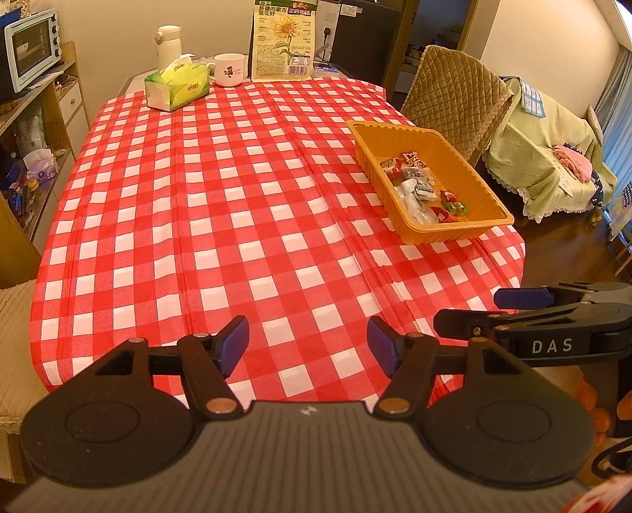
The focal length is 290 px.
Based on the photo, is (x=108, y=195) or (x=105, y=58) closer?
(x=108, y=195)

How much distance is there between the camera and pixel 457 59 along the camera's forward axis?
0.858 m

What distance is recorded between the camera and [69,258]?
303 mm

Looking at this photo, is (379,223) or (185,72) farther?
(185,72)

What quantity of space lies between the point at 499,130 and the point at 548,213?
74.5 centimetres

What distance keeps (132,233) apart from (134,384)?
0.351m

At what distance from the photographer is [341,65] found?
1.135 metres

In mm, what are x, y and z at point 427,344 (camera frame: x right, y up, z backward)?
(41, -33, -92)

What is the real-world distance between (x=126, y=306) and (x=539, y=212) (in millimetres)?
2196

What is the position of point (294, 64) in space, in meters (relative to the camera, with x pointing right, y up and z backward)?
(-0.041, 0.550, -0.752)

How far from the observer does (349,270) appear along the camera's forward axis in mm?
363

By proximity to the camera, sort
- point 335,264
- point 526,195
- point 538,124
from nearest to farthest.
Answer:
point 335,264 < point 526,195 < point 538,124

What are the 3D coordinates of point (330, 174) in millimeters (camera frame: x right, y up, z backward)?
(37, 125, -479)

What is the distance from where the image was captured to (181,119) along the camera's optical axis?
553 mm

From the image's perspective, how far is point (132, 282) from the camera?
12.01 inches

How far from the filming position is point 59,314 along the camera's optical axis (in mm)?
253

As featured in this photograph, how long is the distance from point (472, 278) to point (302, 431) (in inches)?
16.32

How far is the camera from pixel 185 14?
0.953m

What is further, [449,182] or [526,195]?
[526,195]

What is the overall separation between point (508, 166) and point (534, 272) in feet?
2.560

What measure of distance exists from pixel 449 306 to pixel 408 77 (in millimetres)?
3536

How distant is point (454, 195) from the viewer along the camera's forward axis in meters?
0.482

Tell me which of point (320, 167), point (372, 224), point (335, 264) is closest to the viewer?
point (335, 264)
